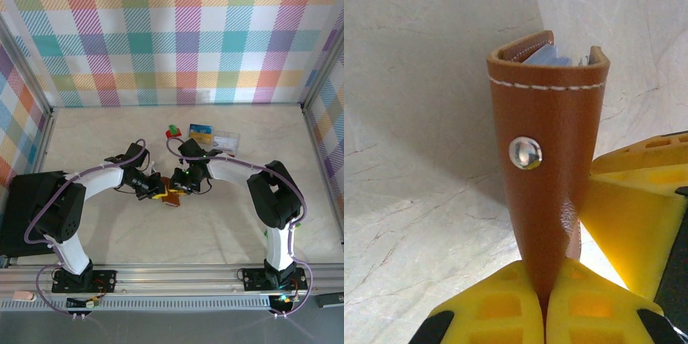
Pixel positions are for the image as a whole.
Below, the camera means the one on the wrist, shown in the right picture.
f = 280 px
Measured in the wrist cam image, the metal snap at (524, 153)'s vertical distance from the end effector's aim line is 5.1 cm up.
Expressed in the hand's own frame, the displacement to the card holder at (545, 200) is 0.0 cm right, 3.9 cm up and 1.5 cm back.
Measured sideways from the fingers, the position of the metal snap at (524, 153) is 0.4 cm left.
